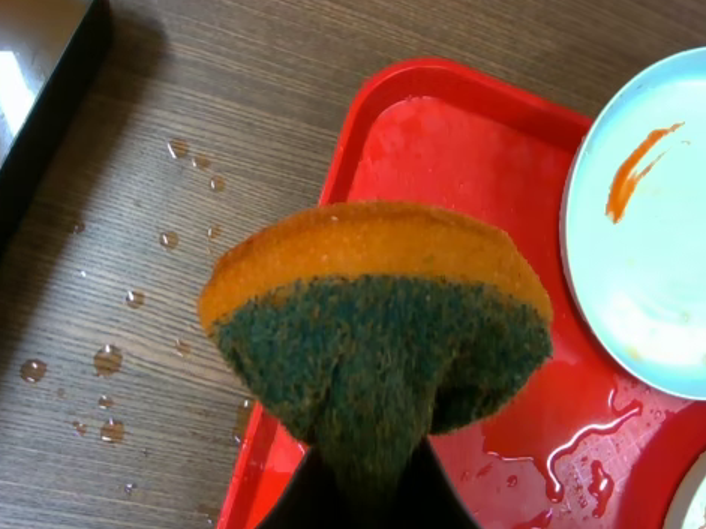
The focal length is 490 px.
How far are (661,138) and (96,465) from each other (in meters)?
0.324

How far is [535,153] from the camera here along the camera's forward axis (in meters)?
0.264

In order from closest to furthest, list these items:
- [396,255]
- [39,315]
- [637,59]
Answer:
[396,255] → [39,315] → [637,59]

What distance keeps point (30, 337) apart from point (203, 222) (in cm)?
8.8

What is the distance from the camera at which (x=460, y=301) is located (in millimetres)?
72

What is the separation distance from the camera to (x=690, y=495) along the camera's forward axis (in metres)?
0.256

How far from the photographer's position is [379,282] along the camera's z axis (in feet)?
0.230

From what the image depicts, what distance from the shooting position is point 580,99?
275 millimetres

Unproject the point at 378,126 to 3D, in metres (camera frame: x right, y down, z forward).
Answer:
(0.013, -0.071, 0.249)

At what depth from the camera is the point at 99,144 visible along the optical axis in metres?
0.227

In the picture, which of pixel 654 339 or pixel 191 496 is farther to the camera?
pixel 654 339

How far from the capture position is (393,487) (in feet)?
0.236

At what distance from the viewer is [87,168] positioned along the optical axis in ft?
0.740

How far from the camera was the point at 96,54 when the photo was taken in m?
0.220

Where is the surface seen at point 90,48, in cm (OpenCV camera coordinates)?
(-11.2, -9.2, 21.0)

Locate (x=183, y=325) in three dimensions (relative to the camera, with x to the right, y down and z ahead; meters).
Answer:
(-0.077, 0.028, 0.227)

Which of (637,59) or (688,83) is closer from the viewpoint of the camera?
(688,83)

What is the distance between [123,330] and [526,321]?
0.195 m

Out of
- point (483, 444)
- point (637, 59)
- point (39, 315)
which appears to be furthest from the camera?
point (637, 59)

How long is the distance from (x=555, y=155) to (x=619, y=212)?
0.047 meters

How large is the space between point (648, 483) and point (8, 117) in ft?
1.209

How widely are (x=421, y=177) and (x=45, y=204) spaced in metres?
0.176

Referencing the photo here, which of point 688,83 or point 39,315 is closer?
point 39,315
